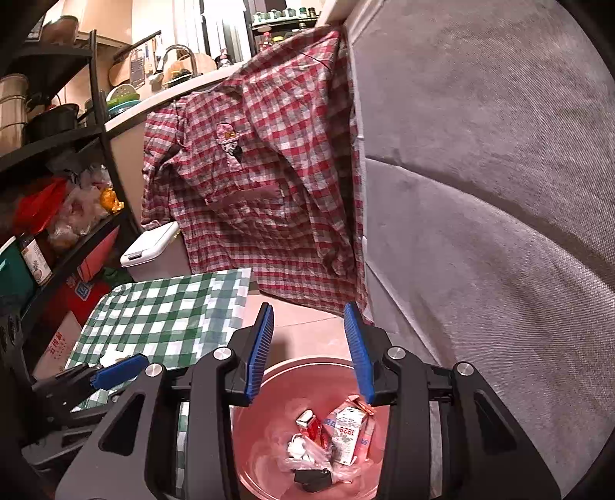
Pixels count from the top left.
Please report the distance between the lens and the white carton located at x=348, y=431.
13.0 in
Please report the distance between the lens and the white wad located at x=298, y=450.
14.6 in
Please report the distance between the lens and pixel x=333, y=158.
16.3 in
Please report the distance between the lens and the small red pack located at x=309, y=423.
14.8 in
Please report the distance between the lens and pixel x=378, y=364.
3.0 in
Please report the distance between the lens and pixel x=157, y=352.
13.3 in
